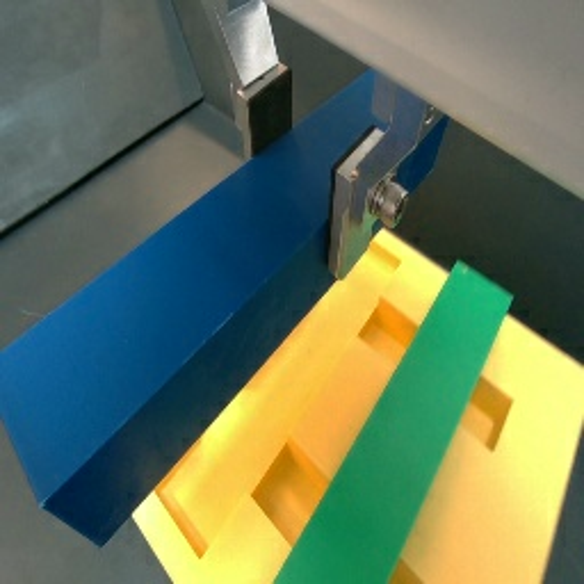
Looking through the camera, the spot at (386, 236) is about 28.6 centimeters away.
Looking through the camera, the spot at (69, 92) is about 39.5 centimeters away.
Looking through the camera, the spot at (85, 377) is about 8.9 centimeters away.
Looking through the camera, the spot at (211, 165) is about 41.6 centimeters away.
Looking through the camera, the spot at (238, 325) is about 10.4 centimeters away.
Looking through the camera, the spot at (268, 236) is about 11.4 centimeters away.
